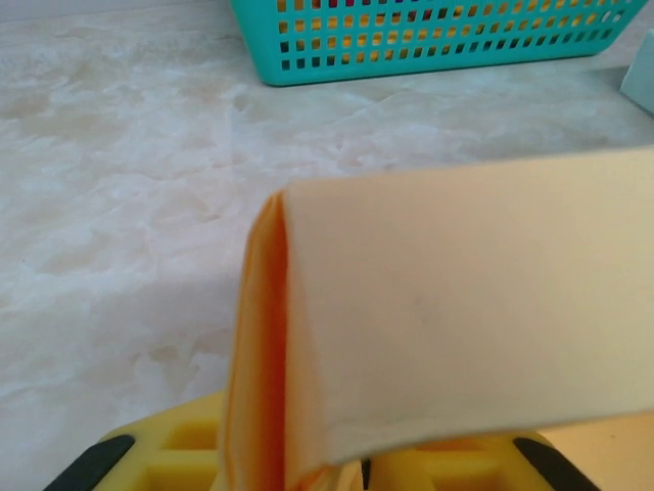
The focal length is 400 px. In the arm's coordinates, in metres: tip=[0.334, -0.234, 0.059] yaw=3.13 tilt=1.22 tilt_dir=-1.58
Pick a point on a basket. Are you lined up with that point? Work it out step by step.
Basket: at (302, 41)
Going straight down, the gripper lands at: (321, 459)
Offset right in the image: about -0.015 m
Offset up in the image: about 0.249 m
Image right, in the arm's axes = (cos(yaw), sin(yaw)) = (cos(3.13), sin(3.13)) = (-1.000, 0.012)
Image up, in the arm's axes = (-sin(yaw), cos(yaw)) = (-0.012, -1.000)
Move = offset right * image right + offset up * image up = -0.015 * (-1.000, 0.012) + 0.249 * (-0.012, -1.000) = (0.012, -0.249) m
Target = tip + move = (0.334, -0.234) + (0.012, -0.249) = (0.346, -0.483) m
Distance to move = sqrt(0.012^2 + (-0.249)^2) = 0.249 m
Lined up (within 0.02 m)? 0.249 >= 0.02, so no
